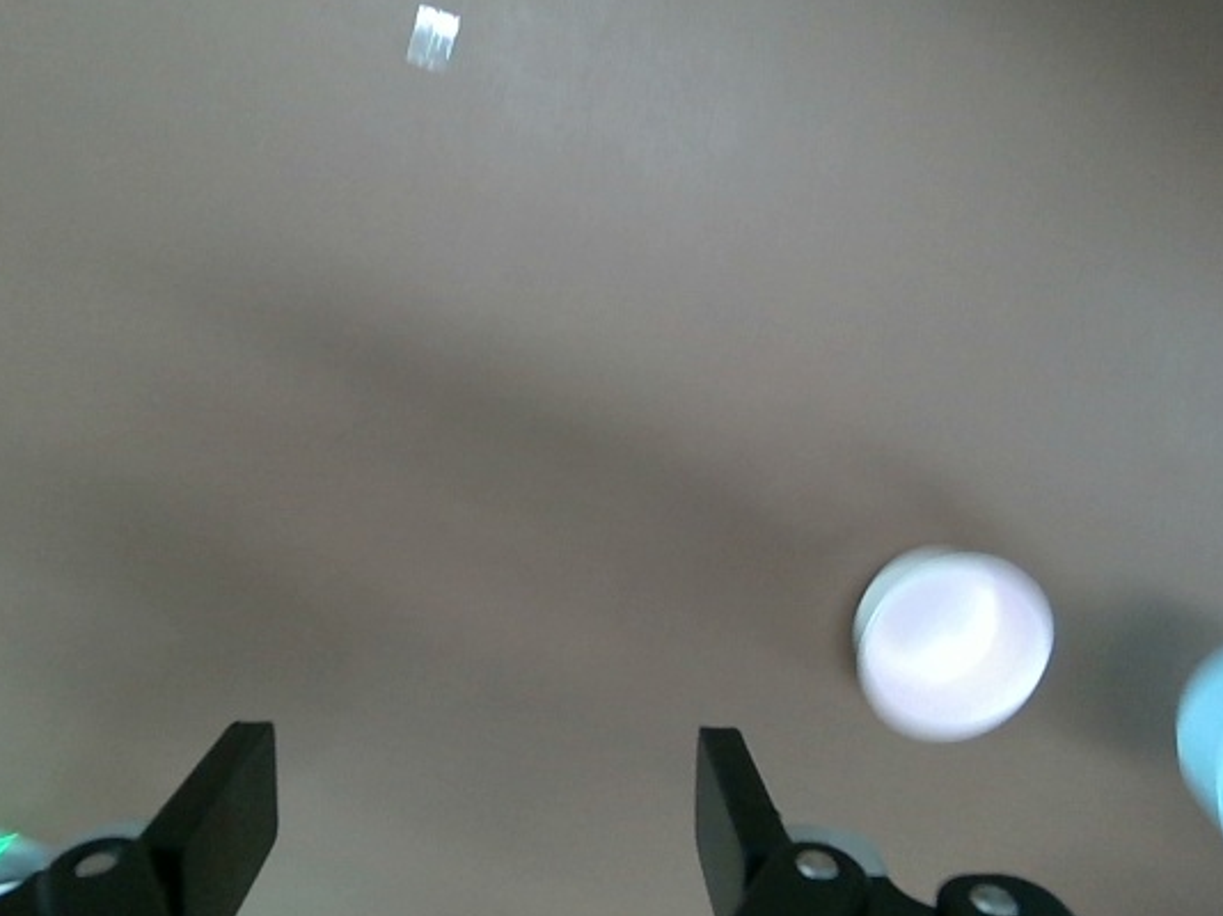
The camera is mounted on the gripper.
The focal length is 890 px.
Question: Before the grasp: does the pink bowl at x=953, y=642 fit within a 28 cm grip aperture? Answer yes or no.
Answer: Yes

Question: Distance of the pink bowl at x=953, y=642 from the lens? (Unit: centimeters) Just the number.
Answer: 60.4

